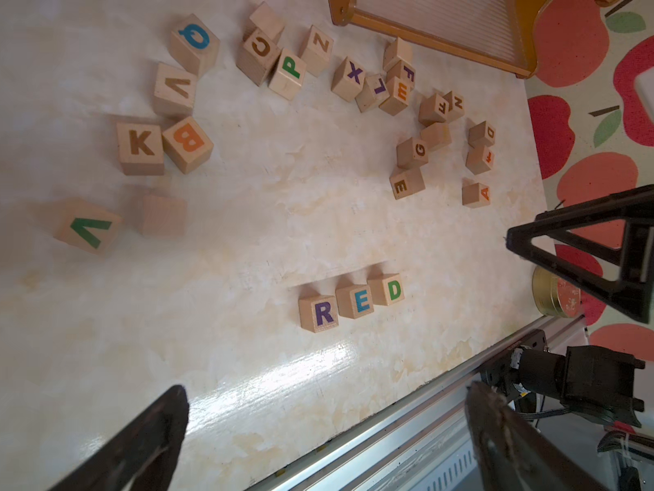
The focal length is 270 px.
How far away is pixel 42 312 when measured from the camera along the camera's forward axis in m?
0.193

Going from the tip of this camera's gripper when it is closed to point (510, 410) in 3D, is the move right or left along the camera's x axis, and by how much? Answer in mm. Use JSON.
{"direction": "right", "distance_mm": 53}

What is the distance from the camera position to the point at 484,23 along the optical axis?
53.9 cm

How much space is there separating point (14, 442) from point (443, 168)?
0.524 meters

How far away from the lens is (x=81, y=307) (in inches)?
8.02

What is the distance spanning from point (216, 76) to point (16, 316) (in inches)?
9.66

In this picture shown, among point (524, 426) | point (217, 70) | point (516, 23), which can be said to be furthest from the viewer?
point (516, 23)

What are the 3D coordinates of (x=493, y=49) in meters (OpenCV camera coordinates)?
(0.333, -0.367, 0.548)

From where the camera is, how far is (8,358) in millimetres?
182

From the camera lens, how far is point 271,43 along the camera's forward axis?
0.898 ft

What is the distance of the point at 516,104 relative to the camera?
581 mm

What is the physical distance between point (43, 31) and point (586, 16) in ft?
2.819

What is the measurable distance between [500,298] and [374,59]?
41.4cm

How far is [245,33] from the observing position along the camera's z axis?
0.281 metres

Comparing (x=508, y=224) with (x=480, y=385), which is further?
(x=508, y=224)

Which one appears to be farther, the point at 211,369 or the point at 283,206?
the point at 283,206

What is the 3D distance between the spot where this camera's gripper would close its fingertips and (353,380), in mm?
244

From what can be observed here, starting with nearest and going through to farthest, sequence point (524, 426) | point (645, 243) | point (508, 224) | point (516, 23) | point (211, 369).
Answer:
point (524, 426) < point (645, 243) < point (211, 369) < point (508, 224) < point (516, 23)

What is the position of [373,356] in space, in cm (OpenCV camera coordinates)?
(5.6, 12.5, 33.5)

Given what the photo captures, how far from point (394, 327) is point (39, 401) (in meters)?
0.331

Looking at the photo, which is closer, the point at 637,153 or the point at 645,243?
the point at 645,243

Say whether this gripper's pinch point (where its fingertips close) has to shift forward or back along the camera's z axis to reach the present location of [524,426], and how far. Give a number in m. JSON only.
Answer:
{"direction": "back", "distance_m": 0.024}

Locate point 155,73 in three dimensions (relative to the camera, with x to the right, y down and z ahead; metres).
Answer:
(-0.156, -0.147, 0.244)

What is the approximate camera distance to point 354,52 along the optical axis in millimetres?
367

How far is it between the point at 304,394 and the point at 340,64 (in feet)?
1.220

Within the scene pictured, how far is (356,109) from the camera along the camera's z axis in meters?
0.359

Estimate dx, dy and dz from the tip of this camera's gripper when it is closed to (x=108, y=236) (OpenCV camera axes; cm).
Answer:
(-15.5, -5.5, 9.7)
